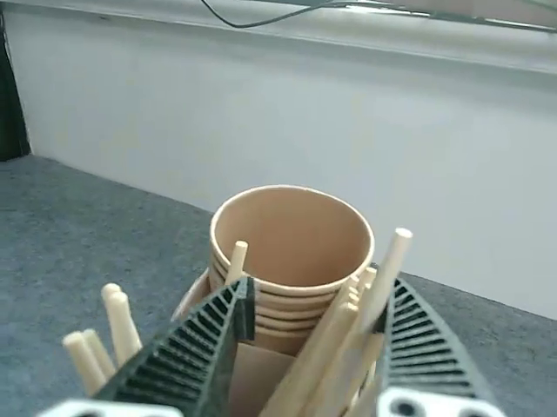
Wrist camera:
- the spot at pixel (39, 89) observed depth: 81.3 cm
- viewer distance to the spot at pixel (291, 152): 61.2 cm
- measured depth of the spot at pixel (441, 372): 8.5 cm
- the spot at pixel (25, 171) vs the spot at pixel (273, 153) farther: the spot at pixel (25, 171)
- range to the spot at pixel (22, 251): 57.0 cm
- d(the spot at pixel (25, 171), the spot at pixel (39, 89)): 17.9 cm
